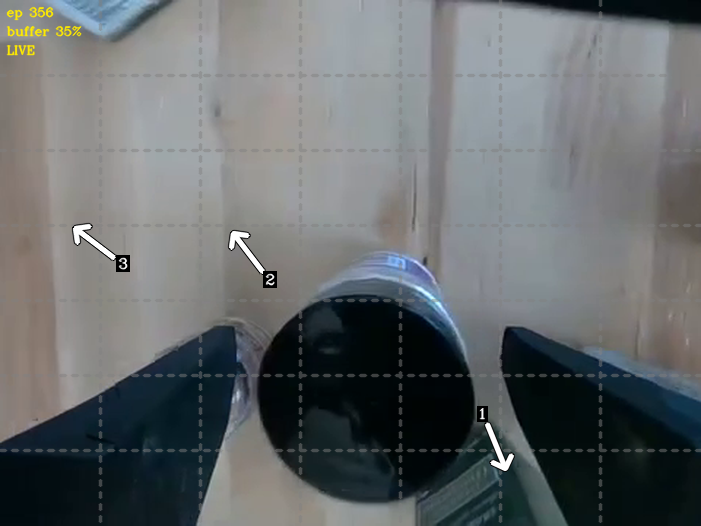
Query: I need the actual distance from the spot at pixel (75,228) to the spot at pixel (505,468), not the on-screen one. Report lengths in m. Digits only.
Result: 0.211
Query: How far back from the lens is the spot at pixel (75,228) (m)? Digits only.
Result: 0.216
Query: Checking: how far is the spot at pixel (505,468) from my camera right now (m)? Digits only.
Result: 0.171
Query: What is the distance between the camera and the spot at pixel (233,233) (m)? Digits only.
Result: 0.208
